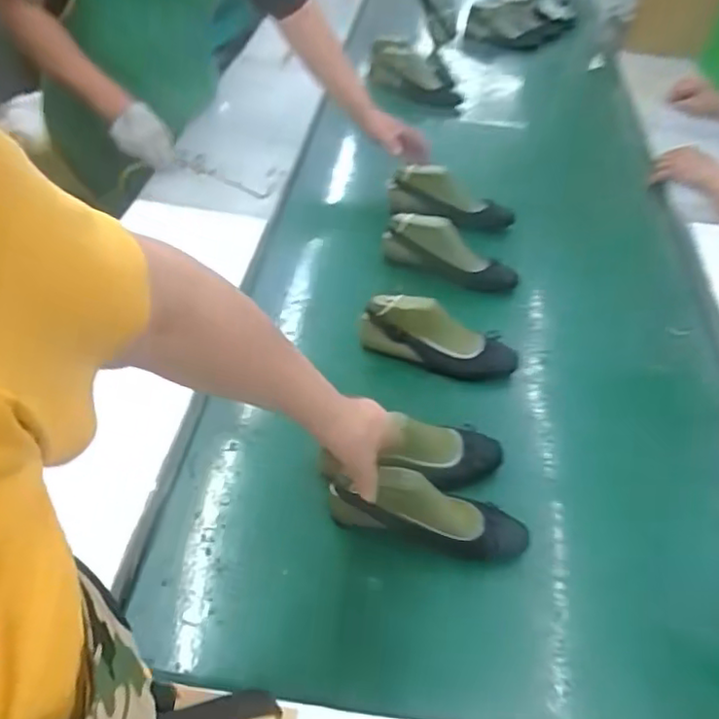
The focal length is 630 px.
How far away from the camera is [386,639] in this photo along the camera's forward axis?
68.9cm

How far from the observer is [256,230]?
1.214 meters

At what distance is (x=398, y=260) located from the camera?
1.241 metres

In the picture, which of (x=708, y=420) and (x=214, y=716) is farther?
(x=708, y=420)

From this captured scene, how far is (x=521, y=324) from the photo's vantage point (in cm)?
114.1

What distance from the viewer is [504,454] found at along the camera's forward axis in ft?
2.859

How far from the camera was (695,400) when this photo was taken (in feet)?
3.492

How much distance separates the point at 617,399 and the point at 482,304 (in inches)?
11.52

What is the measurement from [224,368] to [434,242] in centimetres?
78.3

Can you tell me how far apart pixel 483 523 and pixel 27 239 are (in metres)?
0.636

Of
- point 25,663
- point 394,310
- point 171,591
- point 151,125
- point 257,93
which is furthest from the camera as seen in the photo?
point 257,93

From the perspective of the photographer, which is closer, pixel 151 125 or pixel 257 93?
pixel 151 125

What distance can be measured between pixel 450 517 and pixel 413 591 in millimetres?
104

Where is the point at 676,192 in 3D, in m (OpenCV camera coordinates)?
(0.735, -0.376, 1.501)

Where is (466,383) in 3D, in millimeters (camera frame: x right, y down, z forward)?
(174, 44, 1008)

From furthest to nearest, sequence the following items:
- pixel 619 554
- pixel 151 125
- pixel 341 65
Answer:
1. pixel 341 65
2. pixel 151 125
3. pixel 619 554

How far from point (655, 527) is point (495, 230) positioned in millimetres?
705

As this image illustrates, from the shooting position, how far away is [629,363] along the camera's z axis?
1.133 m

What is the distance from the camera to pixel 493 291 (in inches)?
46.78

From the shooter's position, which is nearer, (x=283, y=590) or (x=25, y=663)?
(x=25, y=663)

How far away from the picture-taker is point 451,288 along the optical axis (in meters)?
1.203

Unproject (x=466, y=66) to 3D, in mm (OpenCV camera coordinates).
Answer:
(376, -994, 2334)

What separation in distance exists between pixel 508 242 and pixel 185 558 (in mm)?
917
